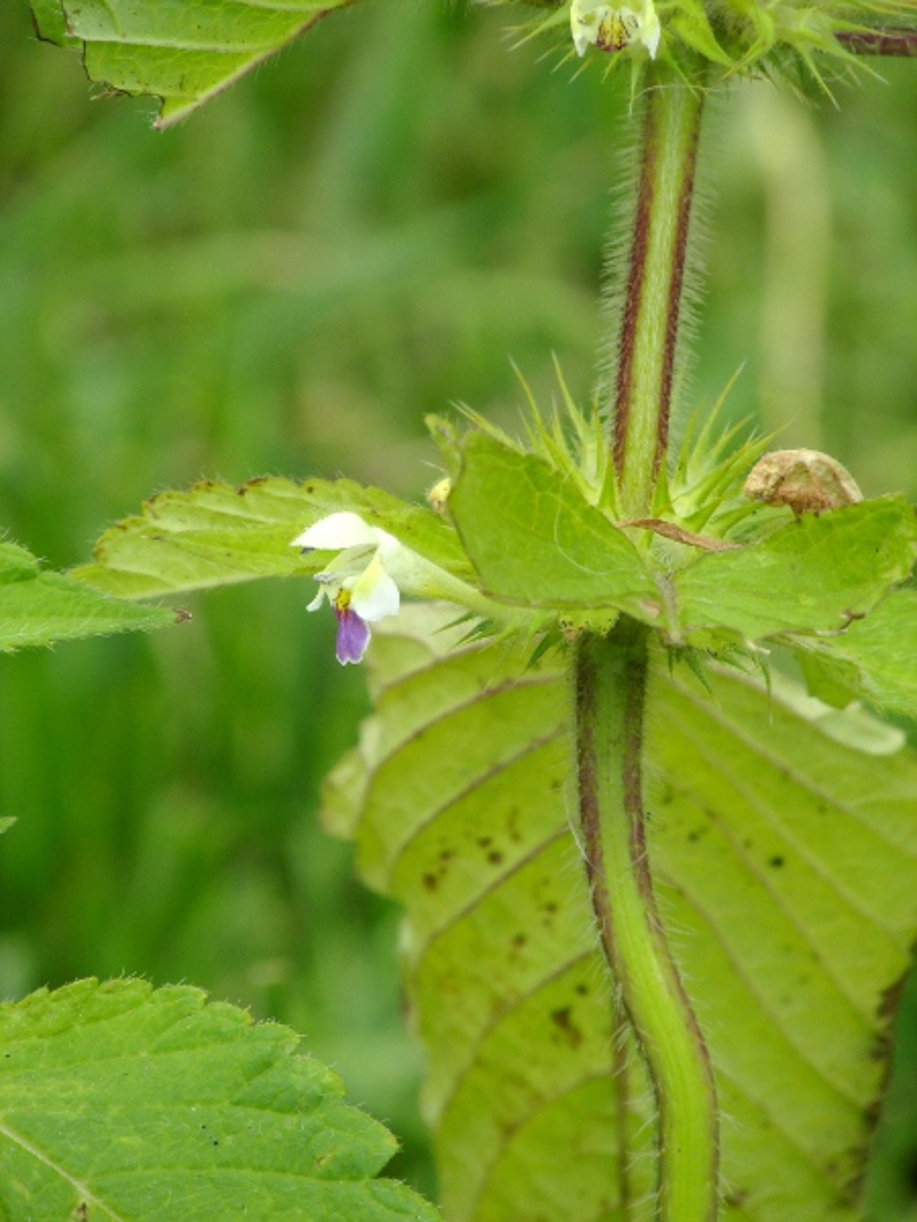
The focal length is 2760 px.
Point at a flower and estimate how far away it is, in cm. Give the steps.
Pixel: (353, 577)
Opposite edges: (345, 514), (361, 658)
Apparent span = √((361 - 345)² + (658 - 514)²) = 145 px
Physical span ≈ 2.3 cm
Distance = focal length × physical span / apparent span = 2760 × 2.3 / 145 = 43.8 cm
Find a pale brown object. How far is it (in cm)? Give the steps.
Pixel: (801, 481)
Opposite edges: (748, 477), (858, 489)
Apparent span = √((858 - 748)² + (489 - 477)²) = 111 px
Physical span ≈ 1.8 cm
Distance = focal length × physical span / apparent span = 2760 × 1.8 / 111 = 44.8 cm
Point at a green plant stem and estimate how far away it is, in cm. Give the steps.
Pixel: (640, 919)
Opposite edges: (587, 634), (693, 1220)
Apparent span = √((693 - 587)² + (1220 - 634)²) = 596 px
Physical span ≈ 9.6 cm
Distance = focal length × physical span / apparent span = 2760 × 9.6 / 596 = 44.5 cm
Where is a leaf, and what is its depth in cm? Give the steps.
Pixel: (247, 536)
Opposite edges: (72, 573), (435, 516)
Apparent span = √((435 - 72)² + (573 - 516)²) = 367 px
Physical span ≈ 6.2 cm
Distance = focal length × physical span / apparent span = 2760 × 6.2 / 367 = 46.6 cm
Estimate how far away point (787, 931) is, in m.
0.580
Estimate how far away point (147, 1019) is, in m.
0.413
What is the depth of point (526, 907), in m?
0.584
